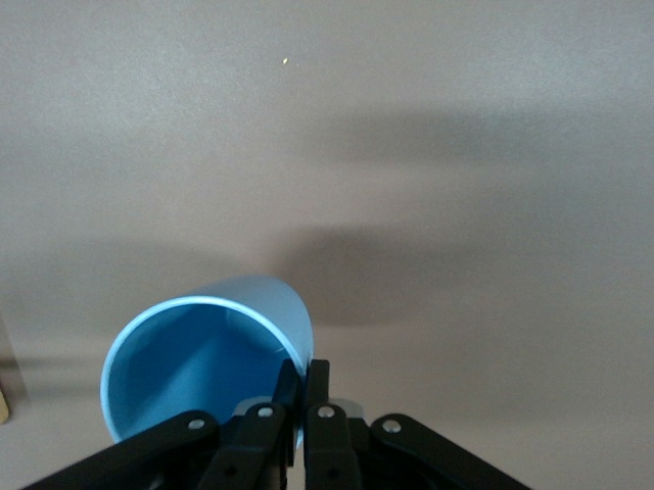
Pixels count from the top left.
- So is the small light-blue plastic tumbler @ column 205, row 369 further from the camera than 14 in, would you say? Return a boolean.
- false
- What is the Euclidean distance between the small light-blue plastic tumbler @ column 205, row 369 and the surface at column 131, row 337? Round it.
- approximately 6 cm
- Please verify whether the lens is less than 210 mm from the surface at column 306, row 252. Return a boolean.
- false
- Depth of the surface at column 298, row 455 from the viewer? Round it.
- approximately 35 cm
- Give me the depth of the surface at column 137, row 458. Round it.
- approximately 10 cm
